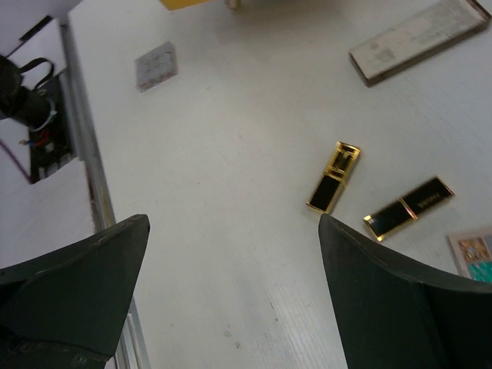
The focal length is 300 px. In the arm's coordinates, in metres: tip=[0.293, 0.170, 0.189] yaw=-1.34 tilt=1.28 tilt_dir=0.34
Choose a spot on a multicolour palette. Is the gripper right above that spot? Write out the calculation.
Multicolour palette: pixel (472, 245)
Spot straight below the gripper: (302, 265)
Error right in the picture ≈ 0.146 m
Error up in the picture ≈ 0.010 m
Picture right, in the arm's axes = (cos(yaw), sin(yaw)) = (cos(-1.34), sin(-1.34)) = (0.229, -0.973)
Picture up, in the arm's axes = (-sin(yaw), cos(yaw)) = (0.973, 0.229)
Move = error right × picture right + error up × picture up = 0.146 × (0.229, -0.973) + 0.010 × (0.973, 0.229) = (0.043, -0.140) m
Goal = tip + move = (0.293, 0.170) + (0.043, -0.140) = (0.336, 0.030) m
Length of the move = √(0.043² + (-0.140)²) = 0.146 m
Lined up (within 0.02 m)? 0.146 ≥ 0.02, so no
